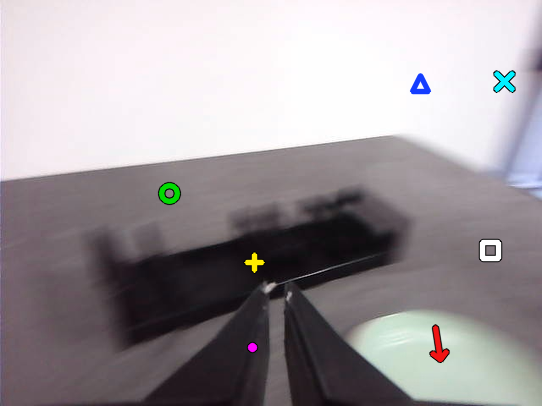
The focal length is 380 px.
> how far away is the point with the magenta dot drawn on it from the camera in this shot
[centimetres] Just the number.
8.6
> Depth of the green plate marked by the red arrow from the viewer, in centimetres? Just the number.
43.5
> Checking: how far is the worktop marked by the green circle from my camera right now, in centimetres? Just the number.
69.3
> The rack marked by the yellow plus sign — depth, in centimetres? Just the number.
52.9
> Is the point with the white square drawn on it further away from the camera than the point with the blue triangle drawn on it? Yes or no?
no
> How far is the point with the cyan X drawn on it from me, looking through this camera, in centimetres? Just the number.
132.4
